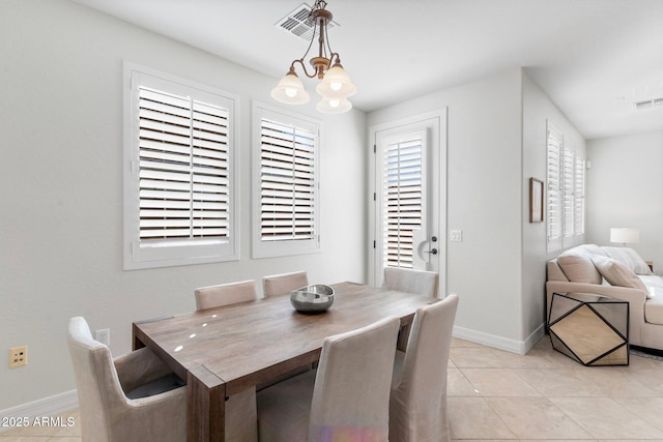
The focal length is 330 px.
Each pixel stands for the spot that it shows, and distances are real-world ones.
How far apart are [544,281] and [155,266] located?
12.8 feet

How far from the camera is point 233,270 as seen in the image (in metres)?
2.98

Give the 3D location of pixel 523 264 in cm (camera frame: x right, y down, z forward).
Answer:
(180, 41, 306)

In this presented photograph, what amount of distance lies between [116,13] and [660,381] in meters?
4.87

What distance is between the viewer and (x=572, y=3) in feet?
7.06

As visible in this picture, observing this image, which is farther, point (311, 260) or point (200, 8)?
point (311, 260)

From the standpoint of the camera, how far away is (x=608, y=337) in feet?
9.02

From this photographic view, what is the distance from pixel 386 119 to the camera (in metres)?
4.12

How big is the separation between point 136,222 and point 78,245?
1.24ft

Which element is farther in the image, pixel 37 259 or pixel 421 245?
pixel 421 245

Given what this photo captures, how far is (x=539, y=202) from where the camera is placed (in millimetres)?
3373

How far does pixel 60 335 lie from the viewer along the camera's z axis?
2.14 meters

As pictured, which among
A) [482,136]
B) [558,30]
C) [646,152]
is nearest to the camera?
[558,30]

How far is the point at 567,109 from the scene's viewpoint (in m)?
4.22

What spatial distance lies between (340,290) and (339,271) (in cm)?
155

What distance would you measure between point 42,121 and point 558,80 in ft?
14.4

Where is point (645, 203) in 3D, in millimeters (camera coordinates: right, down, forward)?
(5084, -285, 5270)

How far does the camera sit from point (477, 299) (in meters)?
3.36

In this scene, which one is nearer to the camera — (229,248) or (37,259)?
(37,259)

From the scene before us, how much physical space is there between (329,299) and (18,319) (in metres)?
1.91

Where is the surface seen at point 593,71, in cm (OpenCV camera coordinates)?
(251, -143, 313)

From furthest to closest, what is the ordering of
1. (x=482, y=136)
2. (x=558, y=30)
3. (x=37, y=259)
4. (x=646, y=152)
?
(x=646, y=152) → (x=482, y=136) → (x=558, y=30) → (x=37, y=259)

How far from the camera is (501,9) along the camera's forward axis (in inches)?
87.4
